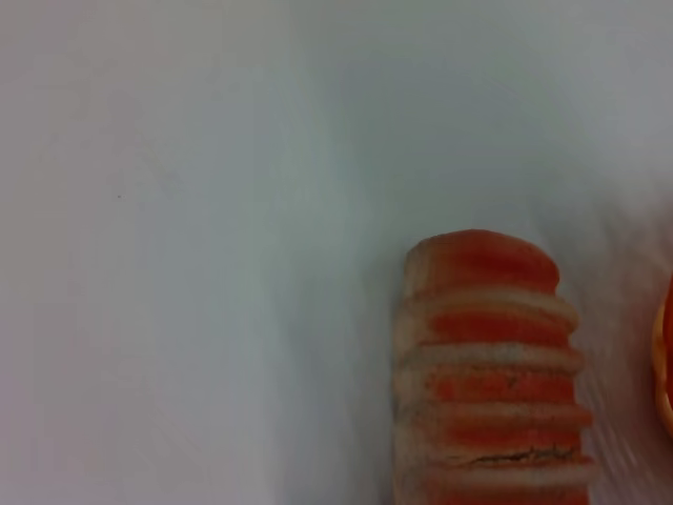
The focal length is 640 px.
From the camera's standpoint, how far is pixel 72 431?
7.54 inches

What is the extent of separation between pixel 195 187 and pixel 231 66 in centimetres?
5.2

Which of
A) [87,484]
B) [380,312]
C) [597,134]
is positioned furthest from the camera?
[597,134]

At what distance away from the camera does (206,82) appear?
0.777 ft

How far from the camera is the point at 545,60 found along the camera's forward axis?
0.29 m

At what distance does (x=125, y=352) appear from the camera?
0.20m

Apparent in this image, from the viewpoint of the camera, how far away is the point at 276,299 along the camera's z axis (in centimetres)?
22.2

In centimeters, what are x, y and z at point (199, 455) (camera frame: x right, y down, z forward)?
(-4.0, 6.1, 19.8)

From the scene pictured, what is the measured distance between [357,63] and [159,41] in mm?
77

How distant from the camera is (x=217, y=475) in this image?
0.647ft

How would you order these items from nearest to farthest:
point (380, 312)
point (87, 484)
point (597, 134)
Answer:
point (87, 484)
point (380, 312)
point (597, 134)

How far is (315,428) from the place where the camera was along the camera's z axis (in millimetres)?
209

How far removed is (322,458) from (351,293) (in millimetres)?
58

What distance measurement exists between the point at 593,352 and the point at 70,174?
0.658ft

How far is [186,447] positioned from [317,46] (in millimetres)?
159

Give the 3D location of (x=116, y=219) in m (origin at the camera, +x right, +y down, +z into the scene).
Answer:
(-0.070, -0.012, 0.212)

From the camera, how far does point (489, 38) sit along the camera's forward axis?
0.28 meters

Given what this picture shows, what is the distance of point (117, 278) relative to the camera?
0.21 metres

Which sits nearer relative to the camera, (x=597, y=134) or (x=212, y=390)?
(x=212, y=390)

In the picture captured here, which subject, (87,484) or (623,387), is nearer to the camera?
(87,484)

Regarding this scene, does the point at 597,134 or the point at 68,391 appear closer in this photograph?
the point at 68,391

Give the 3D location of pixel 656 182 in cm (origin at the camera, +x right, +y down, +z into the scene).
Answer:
(14.4, -3.2, 28.4)
